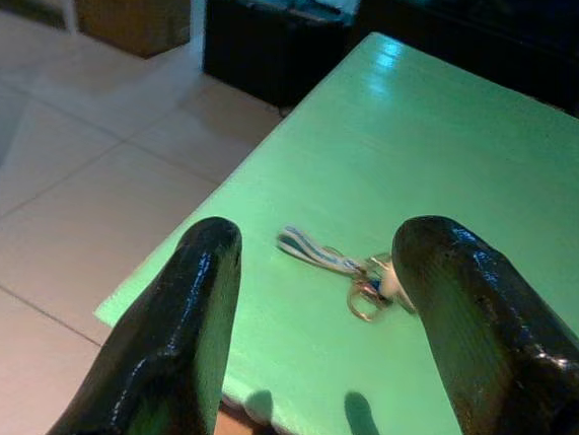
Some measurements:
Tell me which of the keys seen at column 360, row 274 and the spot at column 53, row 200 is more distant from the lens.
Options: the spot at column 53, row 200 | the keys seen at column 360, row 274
the spot at column 53, row 200
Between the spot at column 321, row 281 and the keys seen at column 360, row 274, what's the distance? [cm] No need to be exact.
3 cm.
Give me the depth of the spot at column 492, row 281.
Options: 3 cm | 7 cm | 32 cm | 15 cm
7 cm
